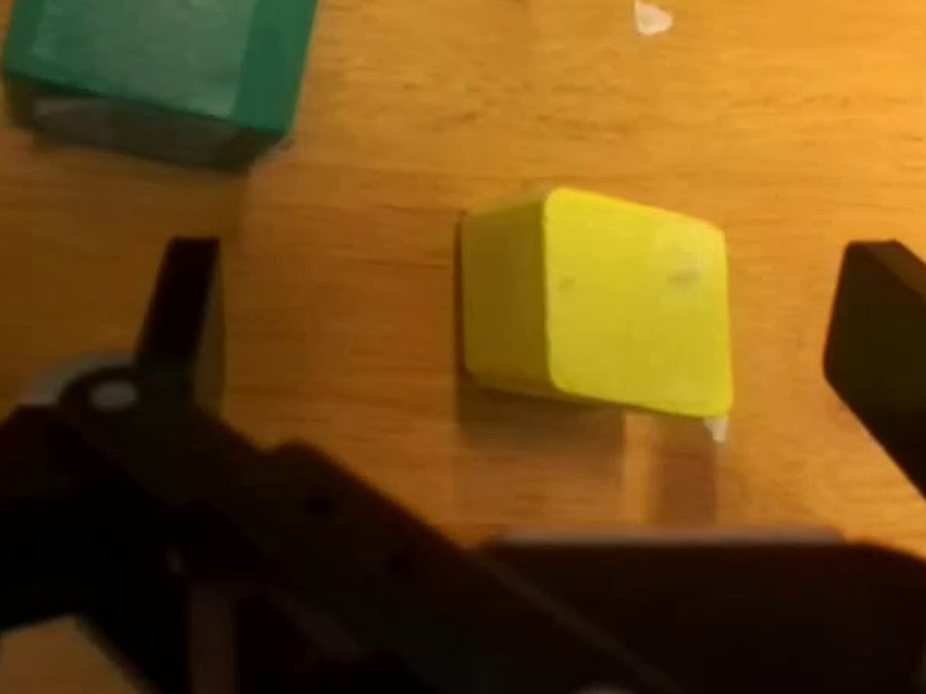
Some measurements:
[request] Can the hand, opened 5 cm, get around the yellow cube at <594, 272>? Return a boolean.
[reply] true
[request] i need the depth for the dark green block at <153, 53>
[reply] Around 14.5 cm.
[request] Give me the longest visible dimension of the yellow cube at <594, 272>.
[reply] Around 4.2 cm, longest side.
